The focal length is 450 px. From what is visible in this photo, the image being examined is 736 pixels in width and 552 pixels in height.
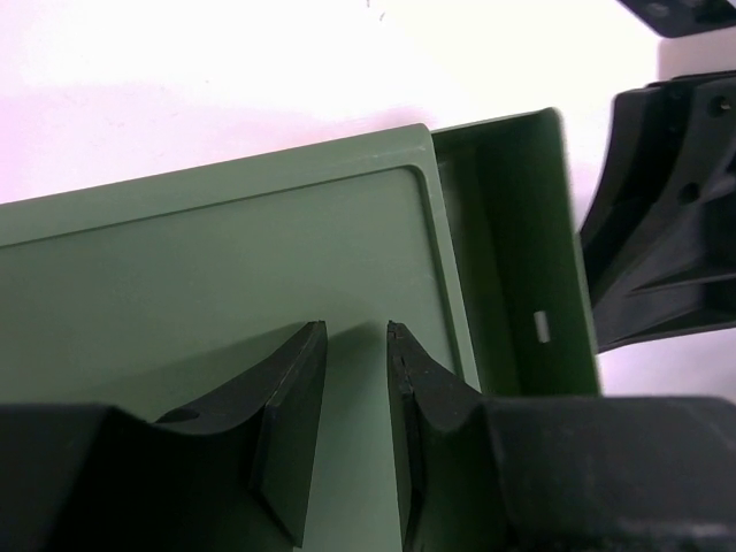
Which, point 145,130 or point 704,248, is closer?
point 704,248

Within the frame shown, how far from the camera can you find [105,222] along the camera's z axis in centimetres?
12.5

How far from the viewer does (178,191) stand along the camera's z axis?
0.130 metres

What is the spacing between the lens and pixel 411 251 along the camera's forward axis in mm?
149

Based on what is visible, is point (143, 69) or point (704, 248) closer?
point (704, 248)

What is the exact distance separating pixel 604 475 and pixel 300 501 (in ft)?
0.298

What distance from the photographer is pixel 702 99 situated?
6.76 inches

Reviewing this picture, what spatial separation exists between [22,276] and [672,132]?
24.5cm

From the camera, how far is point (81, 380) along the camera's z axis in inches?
5.12

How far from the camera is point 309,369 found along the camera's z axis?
116mm

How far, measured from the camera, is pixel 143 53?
0.316 meters

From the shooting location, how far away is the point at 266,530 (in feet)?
0.252

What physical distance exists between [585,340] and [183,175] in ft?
0.541

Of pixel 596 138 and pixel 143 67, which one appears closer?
pixel 143 67

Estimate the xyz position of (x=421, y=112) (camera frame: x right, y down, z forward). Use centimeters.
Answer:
(4.0, -13.3, 36.4)

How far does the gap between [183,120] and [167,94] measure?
2.0 centimetres

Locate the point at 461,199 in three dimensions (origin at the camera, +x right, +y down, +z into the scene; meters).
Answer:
(0.057, -0.049, 0.287)

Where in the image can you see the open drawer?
(518, 254)
